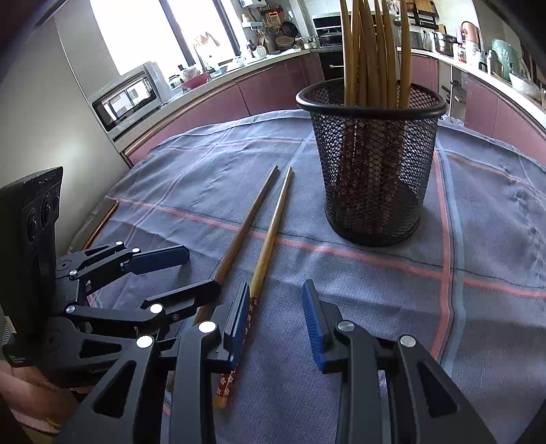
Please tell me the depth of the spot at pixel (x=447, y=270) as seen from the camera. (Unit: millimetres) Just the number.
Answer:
101
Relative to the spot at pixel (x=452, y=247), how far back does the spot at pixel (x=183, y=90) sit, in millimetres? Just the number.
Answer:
772
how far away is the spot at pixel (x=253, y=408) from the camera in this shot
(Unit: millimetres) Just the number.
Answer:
89
